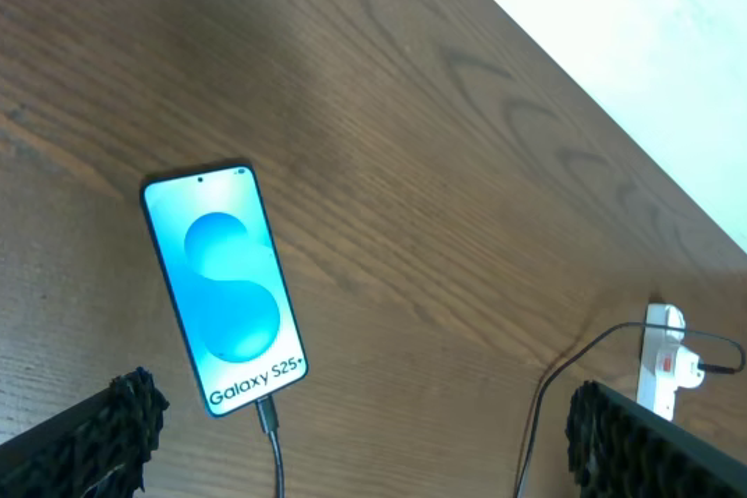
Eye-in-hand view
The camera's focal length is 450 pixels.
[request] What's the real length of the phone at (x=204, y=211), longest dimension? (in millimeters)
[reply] It's 158 mm long.
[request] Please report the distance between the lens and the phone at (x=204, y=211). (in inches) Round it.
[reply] 12 in, roughly.
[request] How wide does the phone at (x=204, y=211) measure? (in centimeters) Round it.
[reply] 7 cm, roughly.
